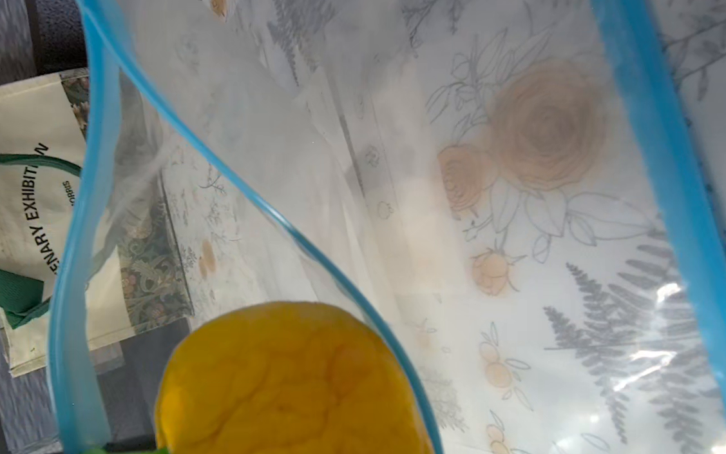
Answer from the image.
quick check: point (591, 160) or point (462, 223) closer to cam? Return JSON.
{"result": "point (591, 160)"}
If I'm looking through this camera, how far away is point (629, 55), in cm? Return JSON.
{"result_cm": 14.2}
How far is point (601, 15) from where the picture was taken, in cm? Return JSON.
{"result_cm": 14.6}
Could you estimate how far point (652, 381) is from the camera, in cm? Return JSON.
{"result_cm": 15.4}
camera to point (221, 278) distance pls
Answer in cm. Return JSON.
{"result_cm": 46.3}
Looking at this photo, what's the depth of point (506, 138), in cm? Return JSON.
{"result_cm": 17.6}
